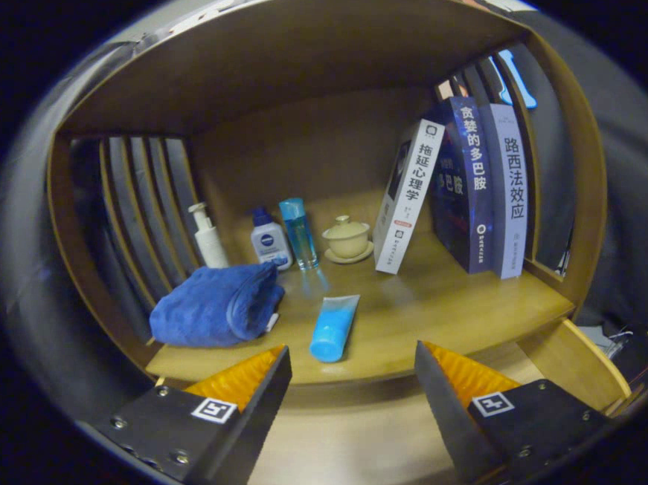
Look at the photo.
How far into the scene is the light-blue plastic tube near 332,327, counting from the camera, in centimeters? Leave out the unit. 21.2
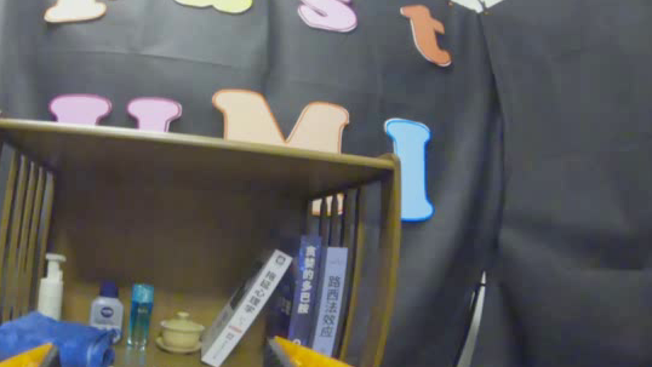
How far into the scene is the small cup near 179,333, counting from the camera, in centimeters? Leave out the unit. 61.3
